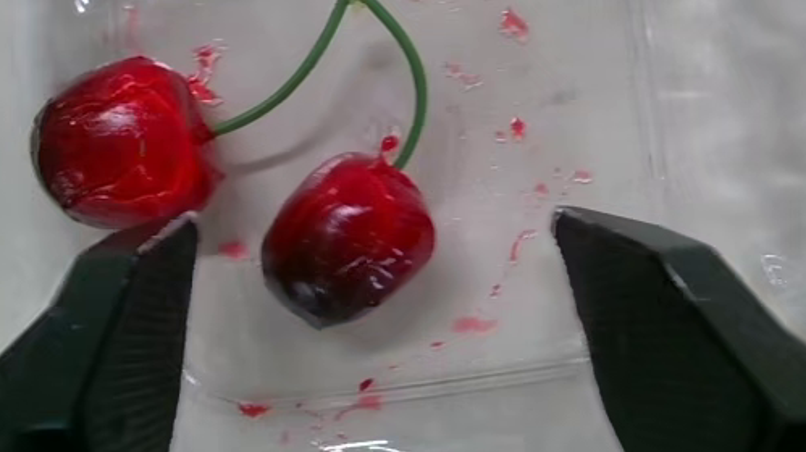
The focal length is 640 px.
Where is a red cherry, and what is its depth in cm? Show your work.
Pixel: (351, 234)
Edge pixels: (283, 303), (408, 178)
Size in pixels = sqrt((408 - 283)**2 + (303 - 178)**2) = 177 px
Physical size ~ 3.0 cm
Distance = focal length * physical size / size in pixels = 640 * 3.0 / 177 = 10.8 cm
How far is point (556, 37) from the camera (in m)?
0.11
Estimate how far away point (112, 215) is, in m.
0.10
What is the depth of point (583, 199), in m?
0.12
